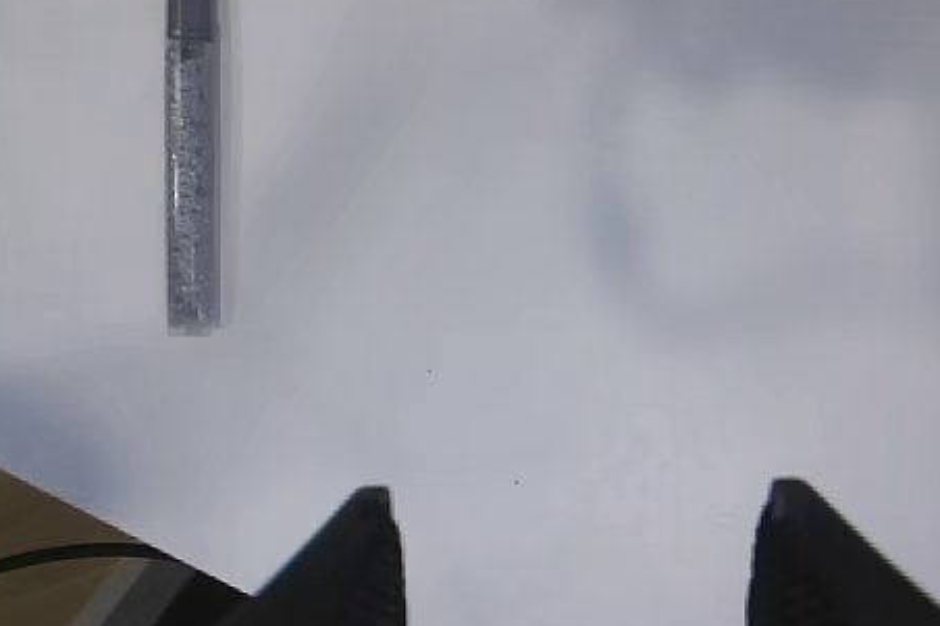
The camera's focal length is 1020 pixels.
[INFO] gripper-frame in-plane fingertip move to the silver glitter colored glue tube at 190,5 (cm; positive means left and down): (11.9, -2.2)
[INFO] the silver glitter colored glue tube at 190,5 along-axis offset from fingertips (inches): 9.7
